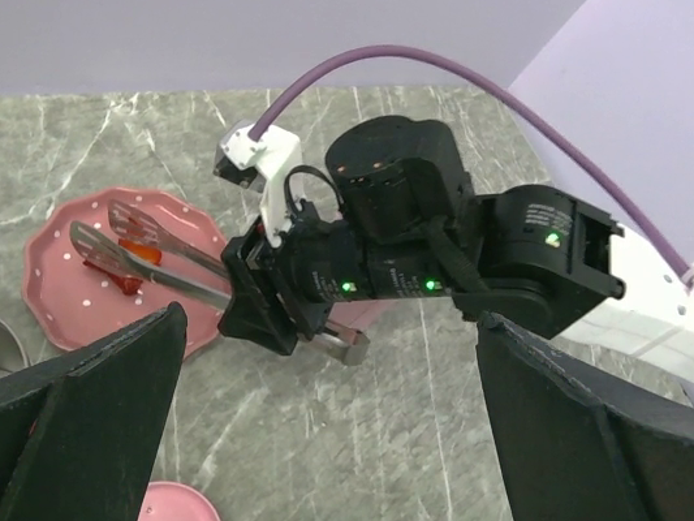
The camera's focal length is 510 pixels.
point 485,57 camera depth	887 millimetres.
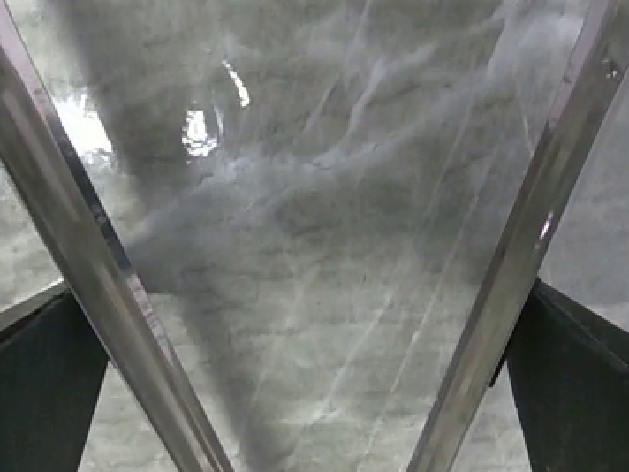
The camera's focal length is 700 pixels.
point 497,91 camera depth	127 millimetres.
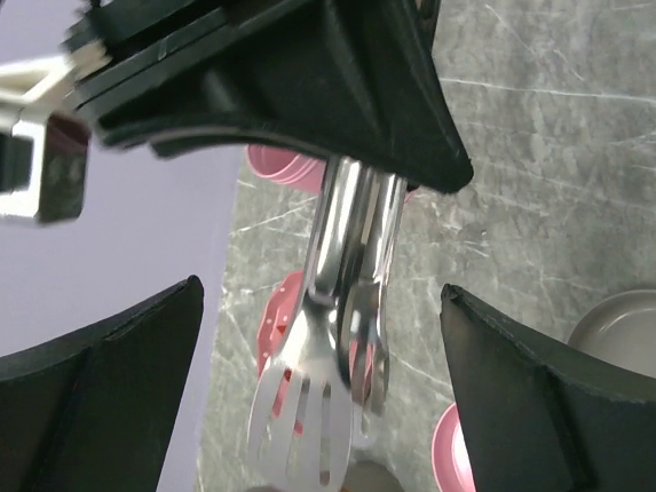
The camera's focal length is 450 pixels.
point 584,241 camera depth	354 millimetres.
